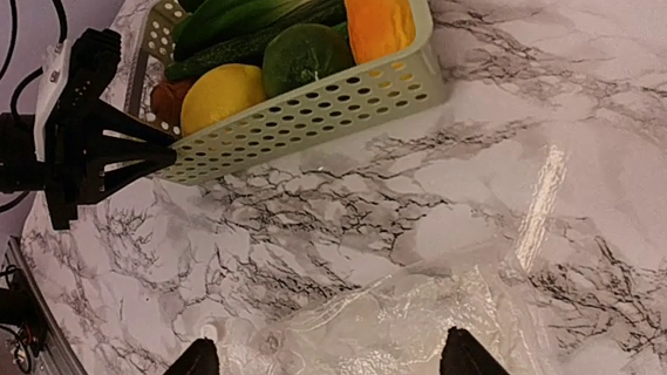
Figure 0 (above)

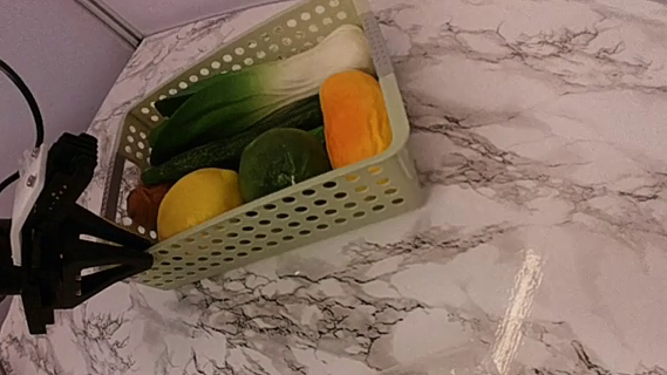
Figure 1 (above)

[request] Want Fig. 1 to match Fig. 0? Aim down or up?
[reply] down
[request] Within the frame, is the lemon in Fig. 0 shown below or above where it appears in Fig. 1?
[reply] above
